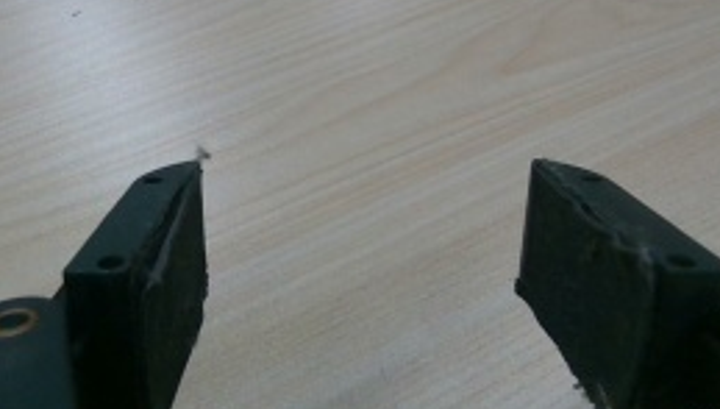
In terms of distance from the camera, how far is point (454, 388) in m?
0.134

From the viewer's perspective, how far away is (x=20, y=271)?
0.155 meters

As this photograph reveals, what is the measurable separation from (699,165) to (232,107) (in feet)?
0.486

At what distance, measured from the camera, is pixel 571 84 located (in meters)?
0.215

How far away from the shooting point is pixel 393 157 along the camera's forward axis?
0.187 meters

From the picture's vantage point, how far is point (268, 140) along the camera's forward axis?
194mm

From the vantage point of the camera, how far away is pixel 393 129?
7.77 inches

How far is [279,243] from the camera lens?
0.163 m

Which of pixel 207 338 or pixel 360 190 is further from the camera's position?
pixel 360 190

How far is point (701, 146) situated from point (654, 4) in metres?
0.097

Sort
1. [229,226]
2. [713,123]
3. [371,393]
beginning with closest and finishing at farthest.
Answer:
[371,393] < [229,226] < [713,123]

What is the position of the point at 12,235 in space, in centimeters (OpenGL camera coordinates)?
(-9.8, -0.9, -16.4)

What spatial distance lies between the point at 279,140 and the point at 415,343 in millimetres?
84

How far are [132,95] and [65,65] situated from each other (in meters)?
0.041

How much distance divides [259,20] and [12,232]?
0.445ft

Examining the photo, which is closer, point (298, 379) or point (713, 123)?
point (298, 379)

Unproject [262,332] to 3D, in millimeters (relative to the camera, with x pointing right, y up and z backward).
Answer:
(-23, -30, -143)

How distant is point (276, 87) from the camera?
0.708 feet

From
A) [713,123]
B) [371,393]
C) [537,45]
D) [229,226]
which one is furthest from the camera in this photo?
[537,45]

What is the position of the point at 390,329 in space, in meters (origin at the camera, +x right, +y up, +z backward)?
(0.007, -0.029, -0.144)

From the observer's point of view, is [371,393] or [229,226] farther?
[229,226]

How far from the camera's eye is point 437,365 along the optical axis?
137mm

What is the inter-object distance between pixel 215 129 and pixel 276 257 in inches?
2.40
